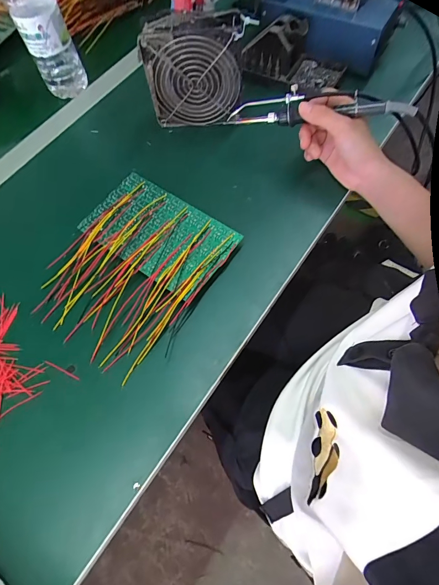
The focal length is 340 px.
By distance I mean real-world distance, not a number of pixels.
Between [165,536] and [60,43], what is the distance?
43.21 inches

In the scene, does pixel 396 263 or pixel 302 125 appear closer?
pixel 302 125

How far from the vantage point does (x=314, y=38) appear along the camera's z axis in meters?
0.496

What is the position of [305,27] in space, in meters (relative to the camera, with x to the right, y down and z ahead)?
(0.116, -0.358, 0.463)

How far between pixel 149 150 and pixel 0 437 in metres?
0.395

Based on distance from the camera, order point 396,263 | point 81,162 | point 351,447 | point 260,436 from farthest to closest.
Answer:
1. point 396,263
2. point 81,162
3. point 260,436
4. point 351,447

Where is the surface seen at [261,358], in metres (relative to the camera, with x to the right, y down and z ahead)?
(0.061, 0.095, 0.497)

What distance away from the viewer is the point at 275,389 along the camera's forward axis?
451 millimetres

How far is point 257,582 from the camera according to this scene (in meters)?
0.876

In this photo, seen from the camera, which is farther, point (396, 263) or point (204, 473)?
point (396, 263)

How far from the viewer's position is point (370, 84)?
0.519m

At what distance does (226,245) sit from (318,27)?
14.13 inches

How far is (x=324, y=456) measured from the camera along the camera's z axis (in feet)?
0.888

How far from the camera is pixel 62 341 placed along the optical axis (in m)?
0.370

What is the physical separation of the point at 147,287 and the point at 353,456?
0.252m

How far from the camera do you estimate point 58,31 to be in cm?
47.7

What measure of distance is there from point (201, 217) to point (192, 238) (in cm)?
3.1

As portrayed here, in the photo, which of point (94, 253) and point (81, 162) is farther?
point (81, 162)

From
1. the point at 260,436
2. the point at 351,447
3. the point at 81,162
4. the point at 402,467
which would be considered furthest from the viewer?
the point at 81,162

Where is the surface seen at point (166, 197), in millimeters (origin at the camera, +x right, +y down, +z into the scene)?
(-65, -117, 423)

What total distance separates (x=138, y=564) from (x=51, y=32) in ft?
3.764

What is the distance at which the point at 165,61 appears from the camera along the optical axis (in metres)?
0.408

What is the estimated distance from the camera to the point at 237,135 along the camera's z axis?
1.455ft
